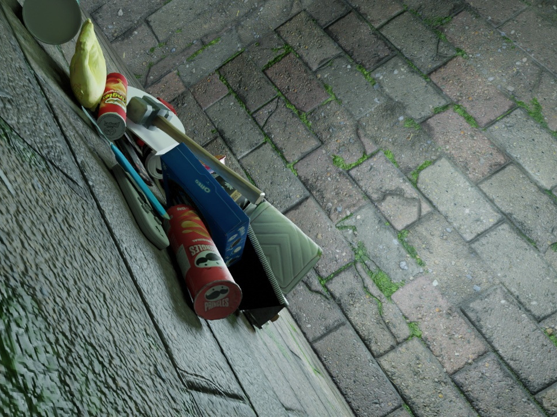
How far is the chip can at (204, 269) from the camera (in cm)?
85.6
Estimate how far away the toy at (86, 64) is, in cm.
95.5
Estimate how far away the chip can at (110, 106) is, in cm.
101.9
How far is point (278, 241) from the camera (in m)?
1.19
